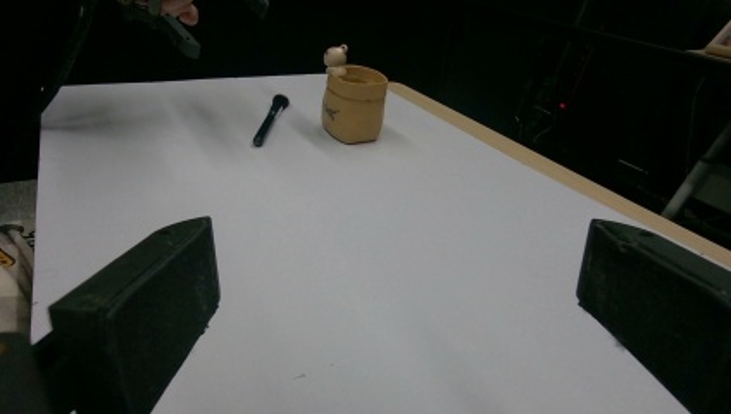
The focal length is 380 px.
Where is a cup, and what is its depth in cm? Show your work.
Location: (354, 99)
Edges: (323, 100), (382, 108)
Span in the image = √((382 − 323)² + (108 − 100)²) = 60 px
Physical span ≈ 7.4 cm
Distance from the camera = focal length × physical span / span in the image = 380 × 7.4 / 60 = 46.9 cm
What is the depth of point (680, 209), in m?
1.403
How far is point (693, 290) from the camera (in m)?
0.060
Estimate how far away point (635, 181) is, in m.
1.774
